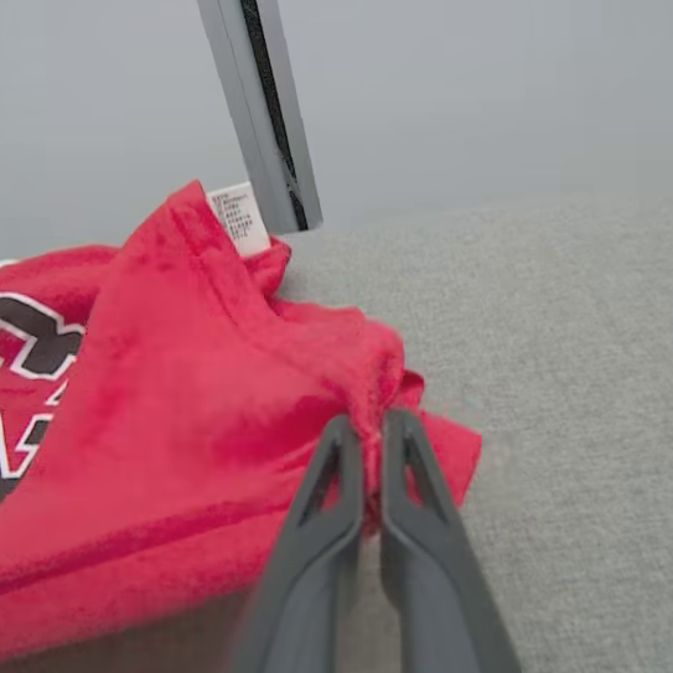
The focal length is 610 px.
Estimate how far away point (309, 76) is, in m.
0.585
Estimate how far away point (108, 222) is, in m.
0.652
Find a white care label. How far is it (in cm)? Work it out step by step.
Location: (233, 203)
Edge pixels: (227, 187), (252, 256)
Size in pixels = √((252 - 227)² + (256 - 187)²) = 73 px
Physical size ≈ 3.5 cm
Depth = focal length · physical size / size in pixels = 610 · 3.5 / 73 = 29.2 cm
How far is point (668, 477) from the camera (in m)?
0.179
